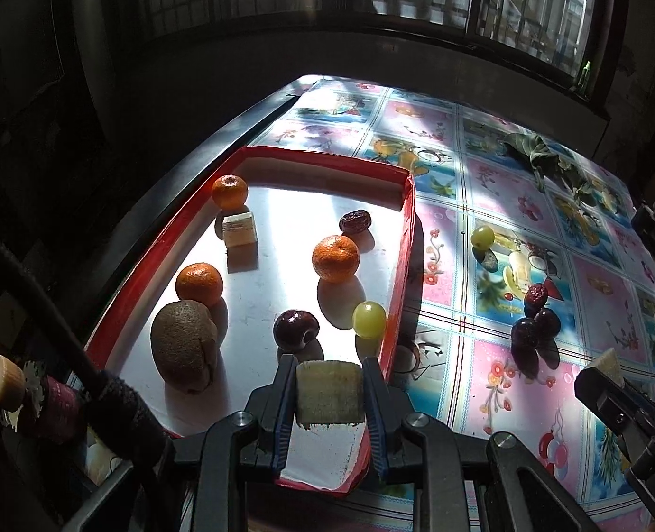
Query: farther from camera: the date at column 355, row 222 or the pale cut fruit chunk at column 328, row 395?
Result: It would be the date.
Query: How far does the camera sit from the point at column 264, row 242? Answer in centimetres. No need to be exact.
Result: That's 26 cm.
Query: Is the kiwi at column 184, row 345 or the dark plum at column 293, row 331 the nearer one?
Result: Going with the kiwi.
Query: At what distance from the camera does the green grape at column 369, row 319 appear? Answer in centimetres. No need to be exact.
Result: 19 cm, roughly.
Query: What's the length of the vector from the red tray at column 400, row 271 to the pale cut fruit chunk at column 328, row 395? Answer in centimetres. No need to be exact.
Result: Close to 13 cm.
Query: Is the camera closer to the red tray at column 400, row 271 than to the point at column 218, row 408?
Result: No
